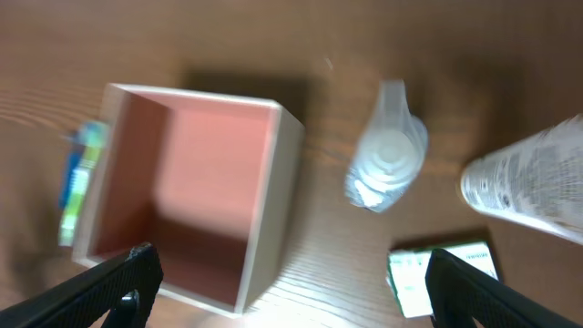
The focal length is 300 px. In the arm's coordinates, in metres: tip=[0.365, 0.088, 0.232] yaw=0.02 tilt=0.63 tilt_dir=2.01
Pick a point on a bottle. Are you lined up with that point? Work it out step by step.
Bottle: at (392, 149)
Where the gripper would land if lowered straight down: (352, 224)
Gap right in the image: about 0.037 m
Gap up in the image: about 0.057 m
Image right, in the arm's axes = (cos(yaw), sin(yaw)) = (cos(0.02), sin(0.02)) = (1.000, 0.020)
Image up, in the arm's axes = (-sin(yaw), cos(yaw)) = (-0.020, 1.000)
Move = gap right * image right + gap up * image up = 0.037 * (1.000, 0.020) + 0.057 * (-0.020, 1.000) = (0.036, 0.058) m
Goal = tip + move = (0.365, 0.088) + (0.036, 0.058) = (0.401, 0.146) m
Length of the move = sqrt(0.036^2 + 0.058^2) = 0.068 m
Lined up (within 0.02 m)? 0.068 >= 0.02, so no
